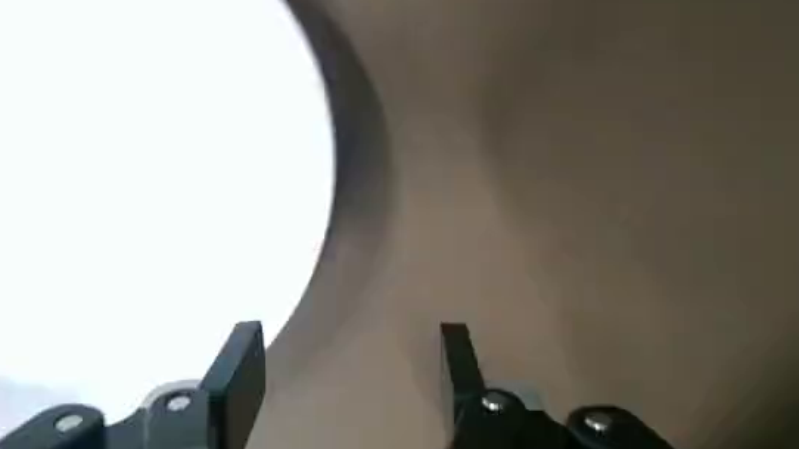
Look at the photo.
Measured at the fingertips, my distance to the white plate located at (118, 145) is 107 millimeters.
